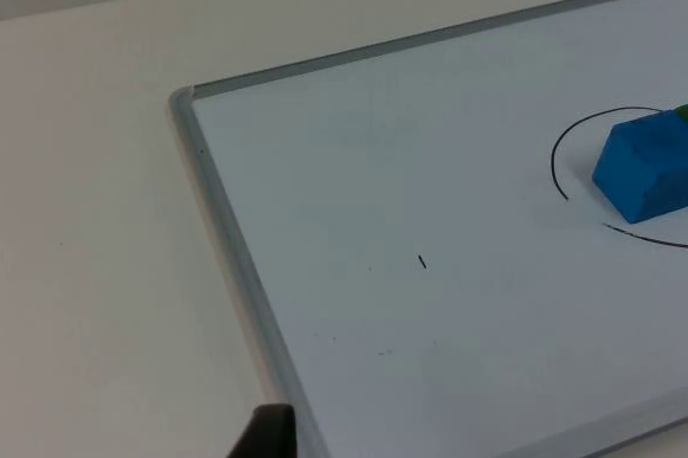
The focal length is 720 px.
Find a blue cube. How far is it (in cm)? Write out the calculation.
Pixel: (642, 168)
Edges: (632, 121), (659, 214)
Size in the image = sqrt((659 - 632)**2 + (214 - 121)**2) = 97 px
Physical size ~ 6.6 cm
Distance = focal length * physical size / size in the image = 720 * 6.6 / 97 = 49.0 cm
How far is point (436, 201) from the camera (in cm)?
51.9
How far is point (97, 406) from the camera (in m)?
0.42
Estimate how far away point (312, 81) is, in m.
0.61
